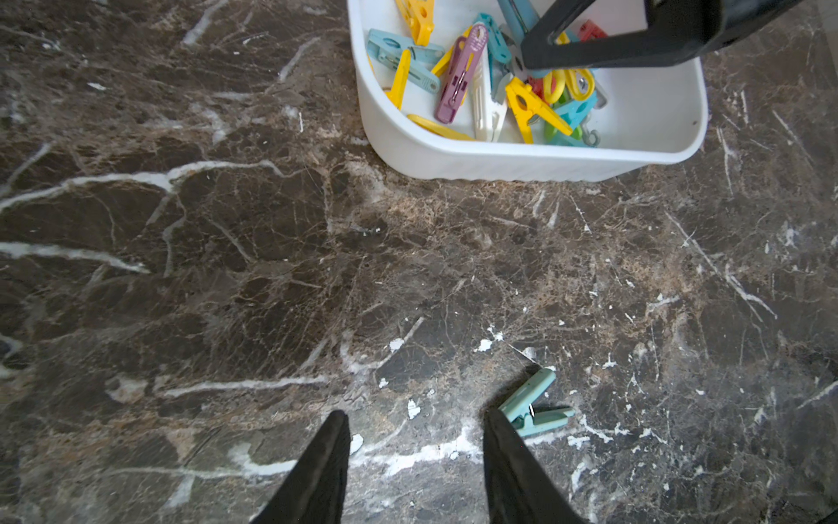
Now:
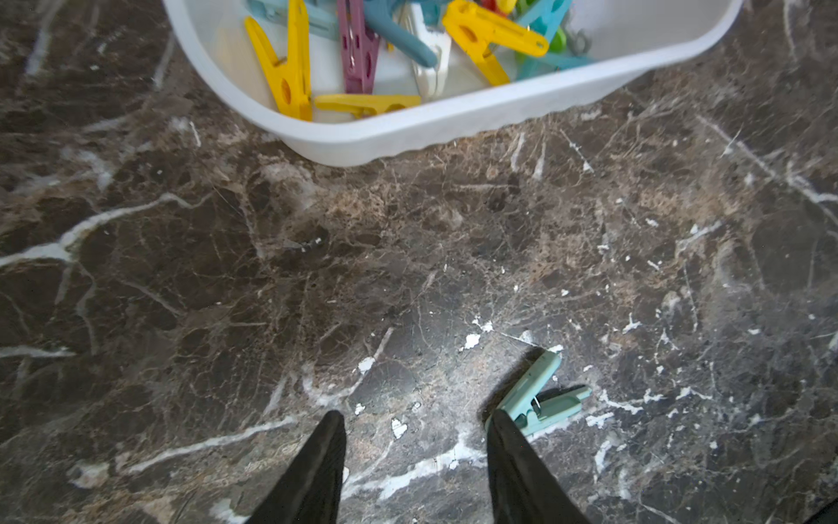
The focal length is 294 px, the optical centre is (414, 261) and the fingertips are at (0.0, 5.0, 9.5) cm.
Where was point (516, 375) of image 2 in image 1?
[516, 384]
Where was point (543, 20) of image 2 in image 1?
[569, 116]
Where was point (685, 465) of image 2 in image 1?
[643, 501]
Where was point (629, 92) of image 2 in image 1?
[621, 183]
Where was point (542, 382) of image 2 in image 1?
[537, 393]
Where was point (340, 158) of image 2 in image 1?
[415, 166]
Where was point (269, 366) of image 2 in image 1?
[315, 325]
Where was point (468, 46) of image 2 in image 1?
[519, 112]
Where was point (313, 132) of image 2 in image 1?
[415, 131]
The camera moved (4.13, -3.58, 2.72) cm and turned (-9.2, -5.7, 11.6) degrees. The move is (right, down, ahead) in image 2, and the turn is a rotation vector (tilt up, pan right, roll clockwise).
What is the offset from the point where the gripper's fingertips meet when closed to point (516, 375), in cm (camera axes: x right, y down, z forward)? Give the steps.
Same point in image 1: (516, 384)
Lens distortion: small
Without the rotation = (516, 384) rotated by (9.2, 5.7, -11.6) degrees = (562, 311)
Disparity in y = 311 - 375 = -64 px
Pixels from centre = 311 - 261 = 50 px
Depth = (focal length * move down - pixels from centre * move ahead) / disparity = (294 * (-3.58) - 50 * 2.72) / (-64) = (-1052.52 - 136) / (-64) = -1188.52 / (-64) = 18.6 cm
Right of the camera: about 6.5 cm
Down from the camera: about 6.7 cm
From the fingertips = (right, down, depth) - fingertips = (6.5, 6.7, 18.6) - (0.0, 5.0, 9.5) = (6.5, 1.7, 9.1) cm
Would closing now pinch that exact spot? no
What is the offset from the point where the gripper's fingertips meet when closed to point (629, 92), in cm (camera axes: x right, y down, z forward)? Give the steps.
Same point in image 1: (621, 183)
Lens distortion: small
Without the rotation = (621, 183) rotated by (9.2, 5.7, -11.6) degrees = (657, 70)
Disparity in x = 657 - 629 = 28 px
Pixels from centre = 657 - 414 = 243 px
Depth = (focal length * move right - pixels from centre * move ahead) / disparity = (294 * 4.13 - 243 * 2.72) / 28 = (1214.22 - 660.96) / 28 = 553.26 / 28 = 19.8 cm
Right of the camera: about 14.5 cm
Down from the camera: about -10.7 cm
From the fingertips = (right, down, depth) - fingertips = (14.5, -10.7, 19.8) - (0.0, 5.0, 9.5) = (14.5, -15.7, 10.3) cm
Would closing now pinch that exact spot? no
